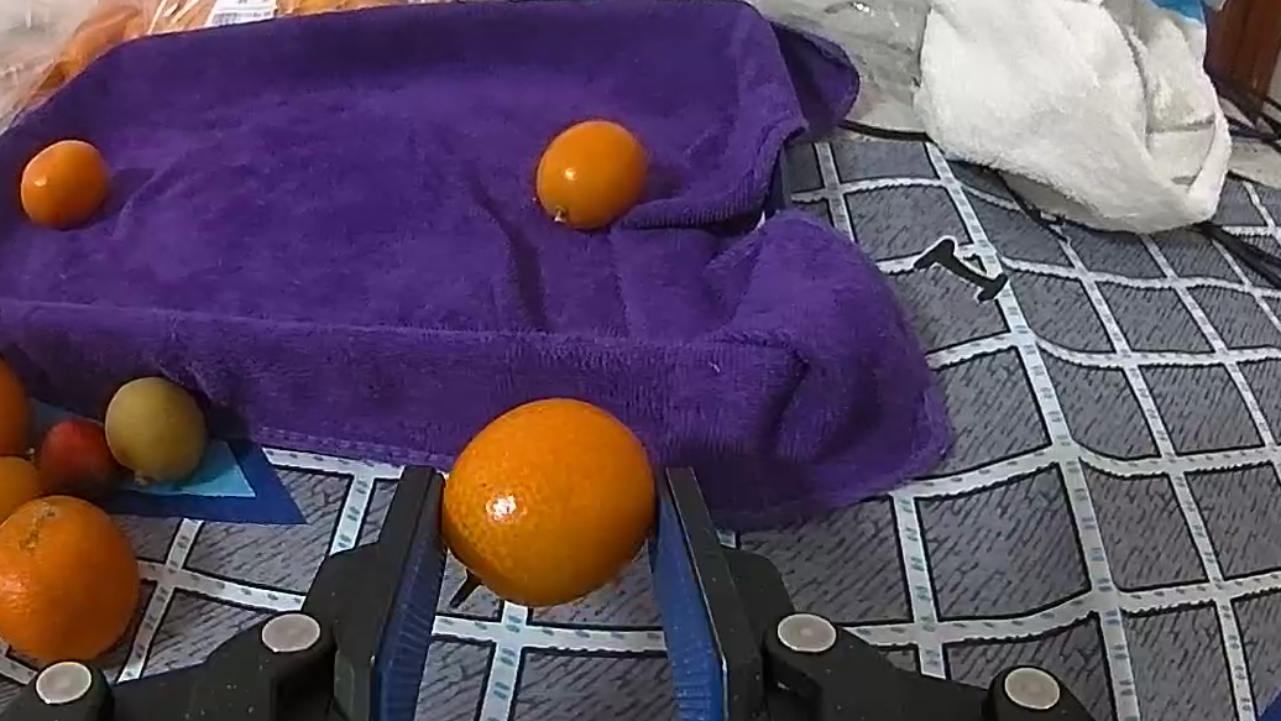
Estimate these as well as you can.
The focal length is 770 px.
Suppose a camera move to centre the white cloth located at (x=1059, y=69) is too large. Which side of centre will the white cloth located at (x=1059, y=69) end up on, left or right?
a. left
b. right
a
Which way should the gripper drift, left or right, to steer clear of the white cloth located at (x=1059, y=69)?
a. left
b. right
a
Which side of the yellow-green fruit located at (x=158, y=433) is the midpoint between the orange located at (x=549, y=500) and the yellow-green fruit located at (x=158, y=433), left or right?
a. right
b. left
a
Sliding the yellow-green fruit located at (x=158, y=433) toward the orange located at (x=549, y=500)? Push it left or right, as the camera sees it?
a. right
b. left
a
